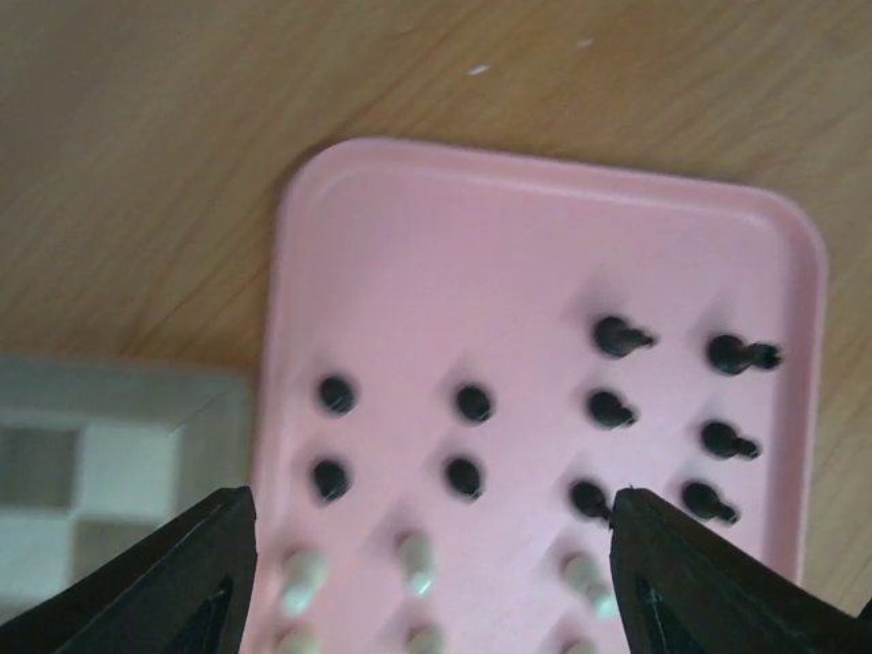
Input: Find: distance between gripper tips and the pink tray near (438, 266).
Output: 13.5 cm
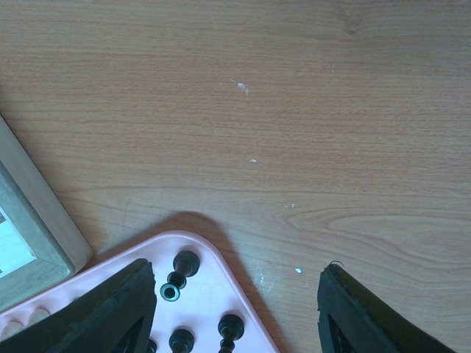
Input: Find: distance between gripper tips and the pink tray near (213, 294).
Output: 12.9 cm
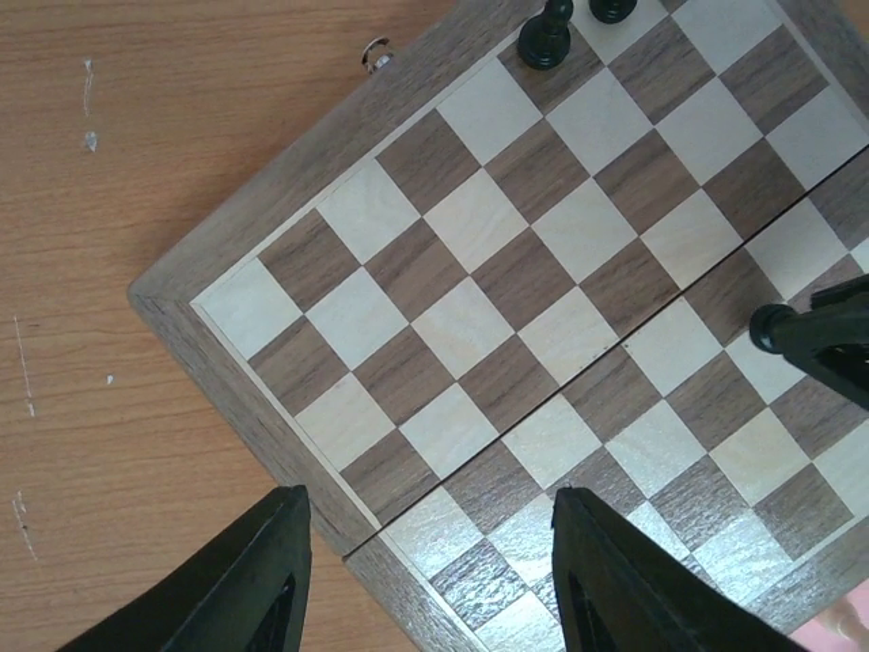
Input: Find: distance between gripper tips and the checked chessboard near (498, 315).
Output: 12.6 cm
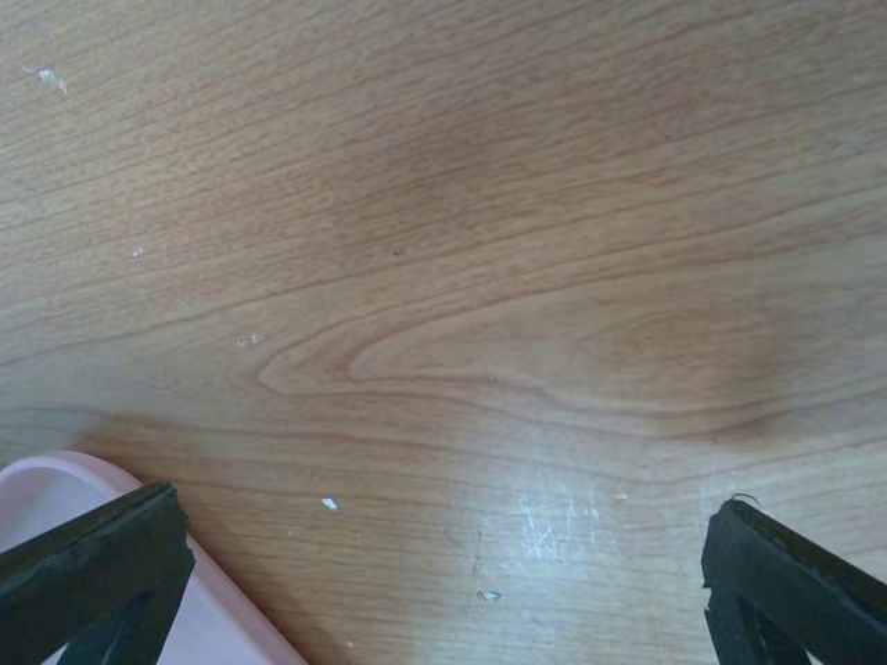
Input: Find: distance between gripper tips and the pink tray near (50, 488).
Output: 14.0 cm
